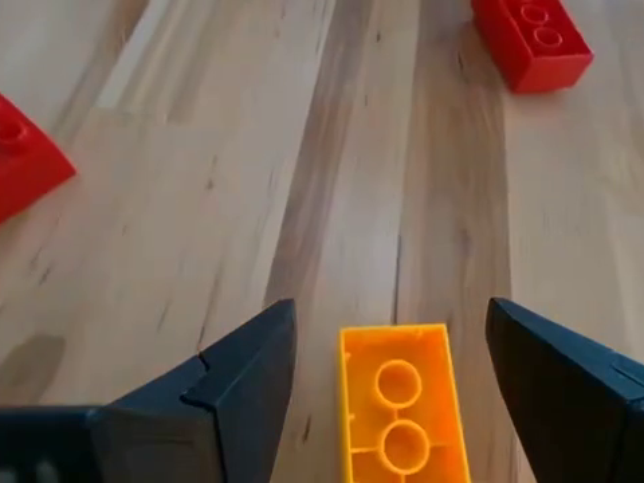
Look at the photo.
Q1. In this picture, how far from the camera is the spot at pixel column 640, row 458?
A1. 53 millimetres

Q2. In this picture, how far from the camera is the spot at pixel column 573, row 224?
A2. 168 millimetres

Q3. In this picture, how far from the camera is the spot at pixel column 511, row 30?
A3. 193 millimetres

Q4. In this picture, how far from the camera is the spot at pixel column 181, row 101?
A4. 188 millimetres

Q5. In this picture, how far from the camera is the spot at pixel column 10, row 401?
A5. 133 millimetres

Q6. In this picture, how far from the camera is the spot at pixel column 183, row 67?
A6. 197 millimetres

